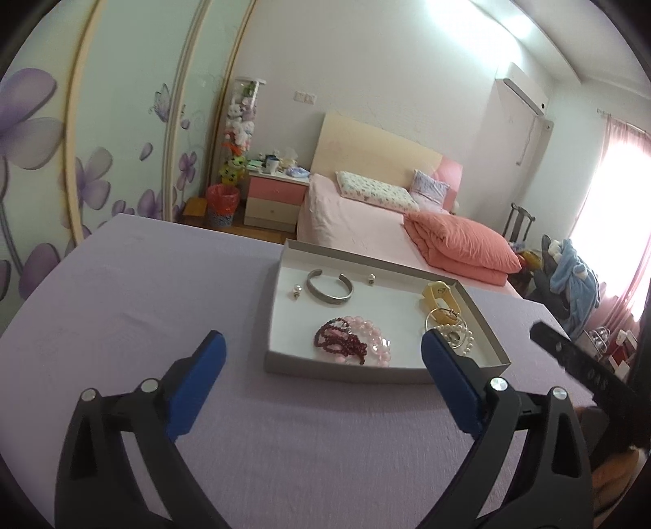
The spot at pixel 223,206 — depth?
67.4 inches or so.
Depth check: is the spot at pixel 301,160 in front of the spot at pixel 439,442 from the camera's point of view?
Nope.
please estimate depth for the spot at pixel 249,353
9.1 inches from the camera.
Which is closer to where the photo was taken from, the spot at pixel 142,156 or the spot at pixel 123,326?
It's the spot at pixel 123,326.
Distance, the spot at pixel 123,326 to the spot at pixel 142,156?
I get 42.7 inches.
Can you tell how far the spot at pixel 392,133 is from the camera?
I'd say 76.7 inches.
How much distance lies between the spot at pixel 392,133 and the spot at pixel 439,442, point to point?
The distance is about 89.5 inches.
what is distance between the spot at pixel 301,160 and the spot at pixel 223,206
Roughly 31.9 inches in a straight line.
